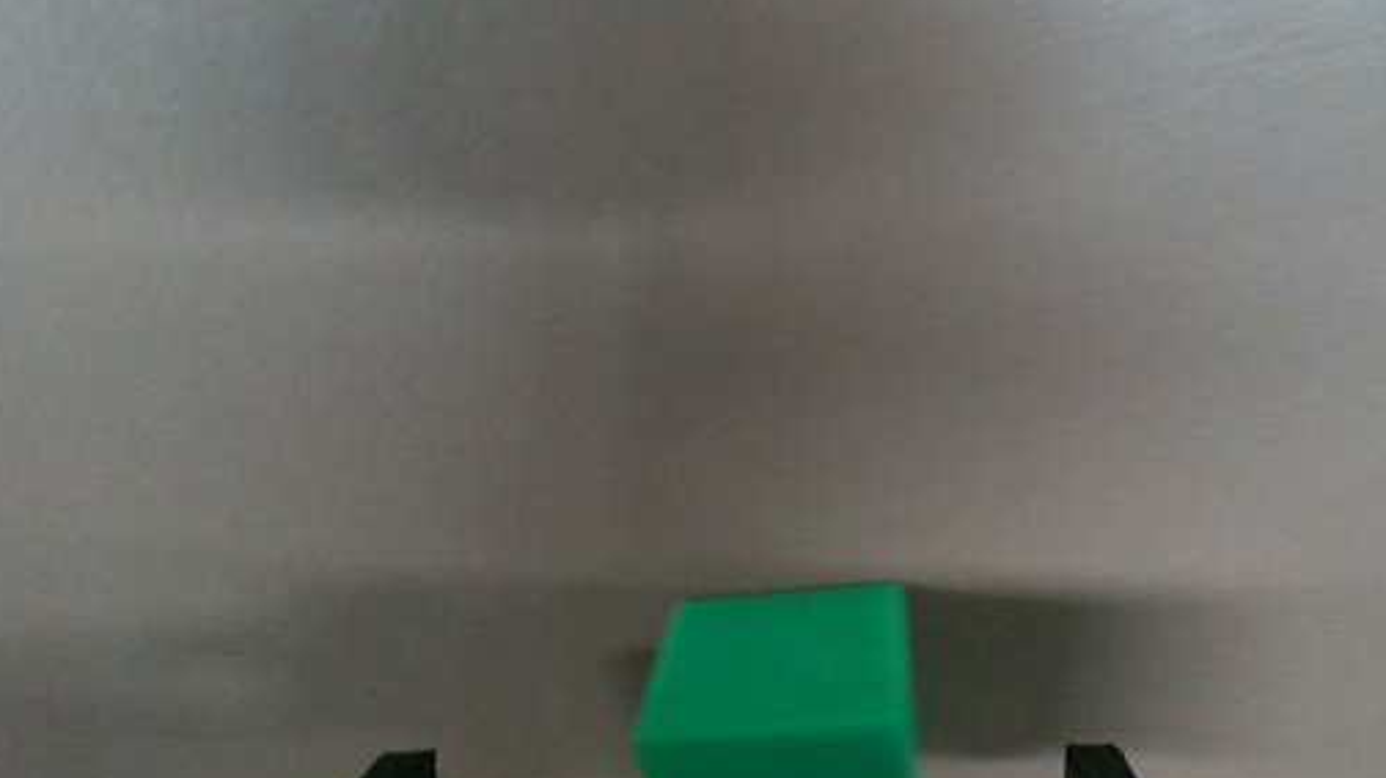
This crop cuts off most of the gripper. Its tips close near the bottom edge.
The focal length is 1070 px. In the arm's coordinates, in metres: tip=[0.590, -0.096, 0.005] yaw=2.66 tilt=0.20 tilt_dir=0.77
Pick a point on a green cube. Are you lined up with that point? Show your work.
Green cube: pixel (782, 768)
Spot straight below the gripper: (753, 765)
Gap right in the picture ≈ 0.008 m
Gap up in the picture ≈ 0.018 m
Picture right, in the arm's axes = (cos(yaw), sin(yaw)) = (cos(2.66), sin(2.66)) = (-0.886, 0.463)
Picture up, in the arm's axes = (-sin(yaw), cos(yaw)) = (-0.463, -0.886)
Move = gap right · picture right + gap up · picture up = 0.008 · (-0.886, 0.463) + 0.018 · (-0.463, -0.886) = (-0.015, -0.012) m
Target = tip + move = (0.590, -0.096) + (-0.015, -0.012) = (0.575, -0.108) m
Distance to move = √((-0.015)² + (-0.012)²) = 0.019 m
Lined up (within 0.02 m)? 0.019 < 0.02, so yes
